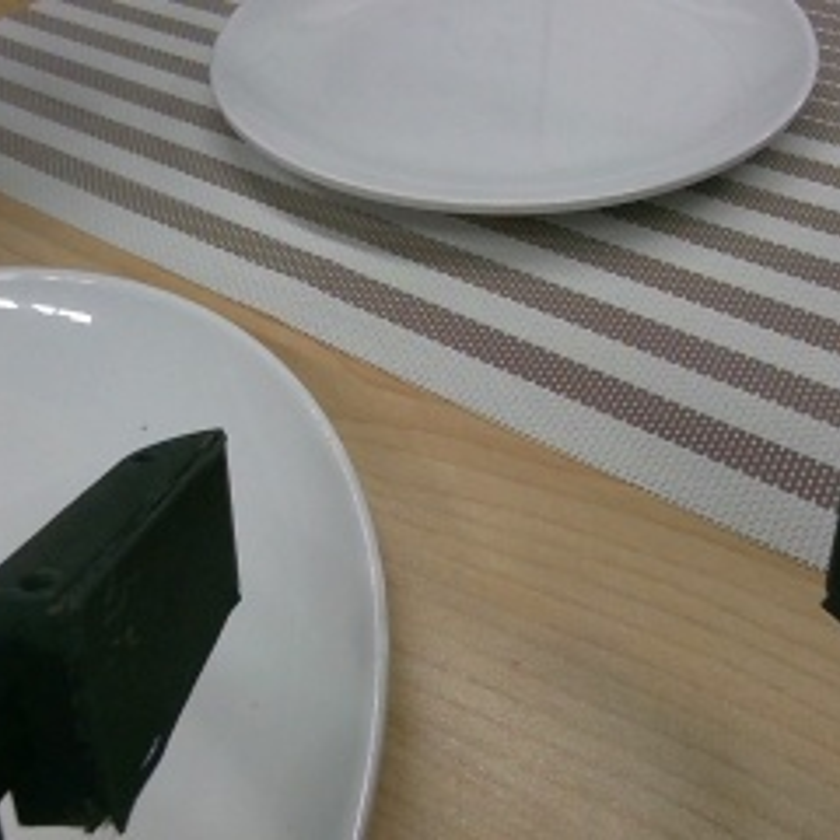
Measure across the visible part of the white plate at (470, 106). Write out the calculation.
Real size ≈ 17.4 cm
Edges: (222, 106), (799, 106)
Size in the image = 799 - 222 = 577 px
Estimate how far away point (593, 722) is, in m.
0.135
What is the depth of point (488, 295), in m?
0.204
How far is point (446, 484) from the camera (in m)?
0.167
